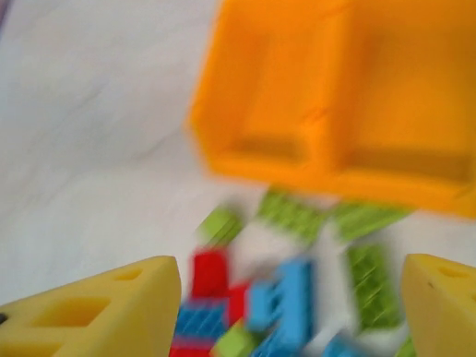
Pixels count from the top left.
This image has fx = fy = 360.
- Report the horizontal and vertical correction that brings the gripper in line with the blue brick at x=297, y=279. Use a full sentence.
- The alignment correction needed for the blue brick at x=297, y=279 in the tool frame is 0.9 centimeters to the right and 16.2 centimeters down.
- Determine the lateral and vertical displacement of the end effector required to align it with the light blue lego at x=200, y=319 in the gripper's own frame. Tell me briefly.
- Go 7.8 centimeters to the left and 22.4 centimeters down.
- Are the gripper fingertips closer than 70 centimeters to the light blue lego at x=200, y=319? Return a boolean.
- true
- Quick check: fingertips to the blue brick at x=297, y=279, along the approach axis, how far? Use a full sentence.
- Ignoring sideways offset, the blue brick at x=297, y=279 is ahead of the fingertips along the gripper's axis by 14.6 centimeters.
